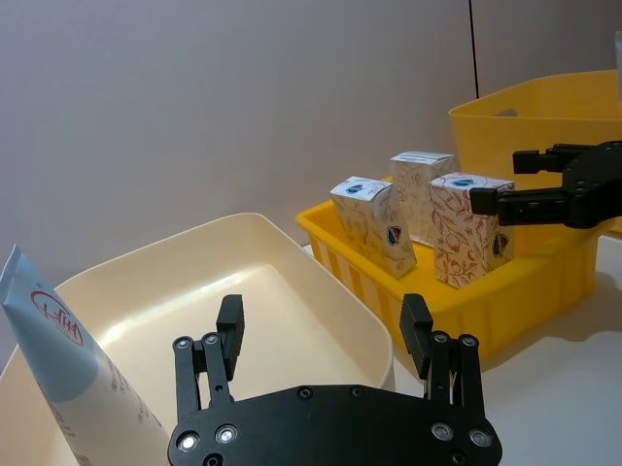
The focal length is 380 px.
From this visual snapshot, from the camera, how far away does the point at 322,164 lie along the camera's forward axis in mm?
509

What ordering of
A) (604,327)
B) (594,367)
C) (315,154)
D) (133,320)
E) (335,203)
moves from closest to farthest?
(594,367) < (604,327) < (335,203) < (133,320) < (315,154)

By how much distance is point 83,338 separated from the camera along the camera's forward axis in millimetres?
212

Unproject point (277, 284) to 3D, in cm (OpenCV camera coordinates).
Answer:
(-3.8, 5.8, 44.5)

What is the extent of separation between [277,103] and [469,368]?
0.39m

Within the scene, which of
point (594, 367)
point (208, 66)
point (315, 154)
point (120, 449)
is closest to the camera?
point (120, 449)

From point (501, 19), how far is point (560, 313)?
1.511 feet

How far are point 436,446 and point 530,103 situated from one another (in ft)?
2.00

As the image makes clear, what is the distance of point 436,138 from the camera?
0.57 metres

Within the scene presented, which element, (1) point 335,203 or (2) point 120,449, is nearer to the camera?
(2) point 120,449

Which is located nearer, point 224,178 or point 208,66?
point 208,66

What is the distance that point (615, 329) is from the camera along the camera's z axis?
0.27m

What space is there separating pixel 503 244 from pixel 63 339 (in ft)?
1.02

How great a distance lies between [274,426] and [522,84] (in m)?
0.62

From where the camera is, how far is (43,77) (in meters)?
0.36

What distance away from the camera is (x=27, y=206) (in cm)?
39.3

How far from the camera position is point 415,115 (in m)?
0.54

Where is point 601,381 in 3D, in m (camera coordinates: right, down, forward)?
(0.187, 0.094, 0.243)

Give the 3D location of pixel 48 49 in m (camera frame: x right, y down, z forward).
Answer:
(-0.249, -0.176, 0.360)

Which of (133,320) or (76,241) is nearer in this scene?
(76,241)

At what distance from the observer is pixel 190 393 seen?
14.0 cm

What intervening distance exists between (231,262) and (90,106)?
9.06 inches

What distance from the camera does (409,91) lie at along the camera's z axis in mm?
527
